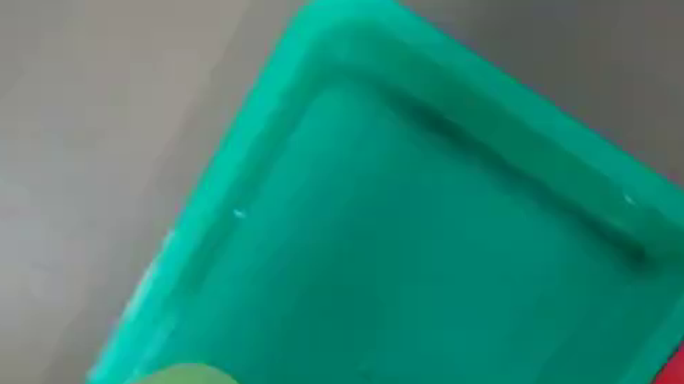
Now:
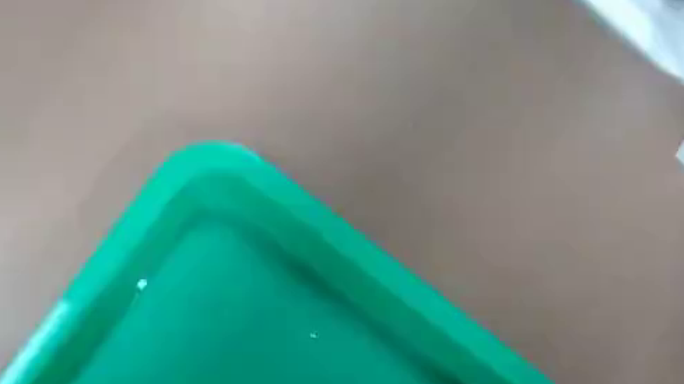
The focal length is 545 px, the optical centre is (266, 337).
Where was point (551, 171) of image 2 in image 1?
out of view
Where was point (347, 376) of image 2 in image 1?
[484, 228]
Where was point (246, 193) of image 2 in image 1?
[375, 41]
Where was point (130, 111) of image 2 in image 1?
out of view
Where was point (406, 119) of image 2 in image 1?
out of view
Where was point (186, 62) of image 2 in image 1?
out of view
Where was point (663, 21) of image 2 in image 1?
out of view
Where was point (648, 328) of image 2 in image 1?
out of view
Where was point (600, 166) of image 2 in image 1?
out of view
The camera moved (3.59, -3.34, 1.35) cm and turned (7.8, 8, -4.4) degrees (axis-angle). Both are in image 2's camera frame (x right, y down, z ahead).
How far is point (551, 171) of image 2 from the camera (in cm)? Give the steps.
Match in image 1: out of view, so can't triangulate
Depth ~ 32.7 cm
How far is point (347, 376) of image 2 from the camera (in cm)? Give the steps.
Match in image 1: (484, 228)
Lens distortion: small
Without the rotation = (484, 228) rotated by (-7.8, -8, 4.4) degrees = (402, 320)
Disparity in y = 320 - 376 = -56 px
Pixels from centre = 320 - 337 = -17 px
Depth = (focal length * move down - pixels from centre * move ahead) / disparity = (545 * (-3.34) - (-17) * 1.35) / (-56) = (-1820.3 - (-22.95)) / (-56) = -1797.35 / (-56) = 32.1 cm
